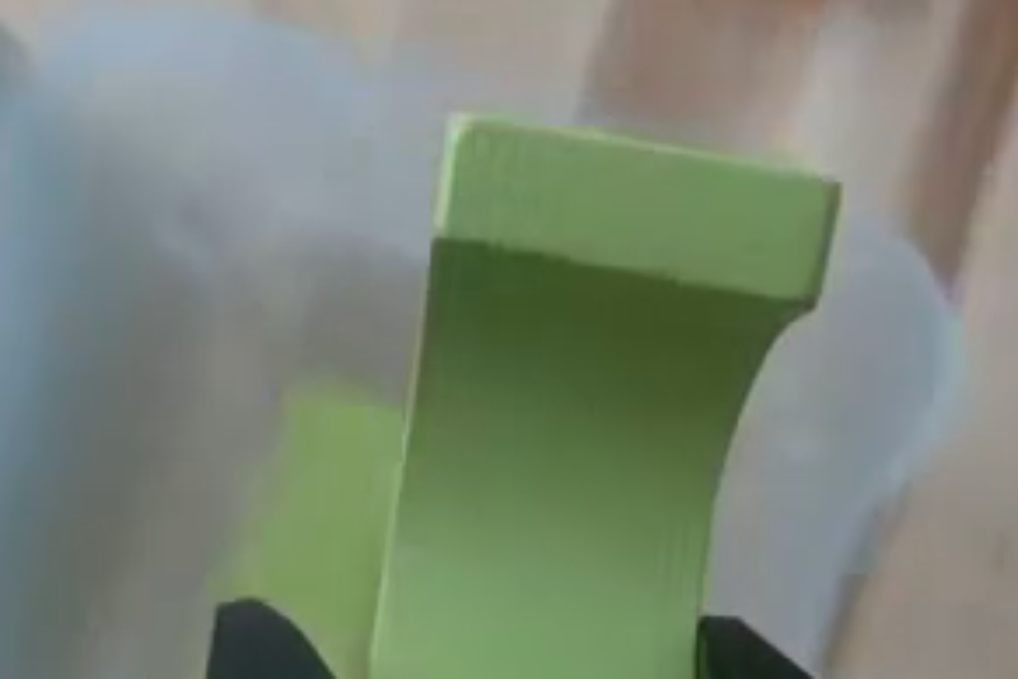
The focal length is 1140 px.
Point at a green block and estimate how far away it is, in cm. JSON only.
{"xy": [631, 253], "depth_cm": 8.7}
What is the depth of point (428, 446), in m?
0.098
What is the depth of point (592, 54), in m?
0.239
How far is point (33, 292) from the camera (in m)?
0.237
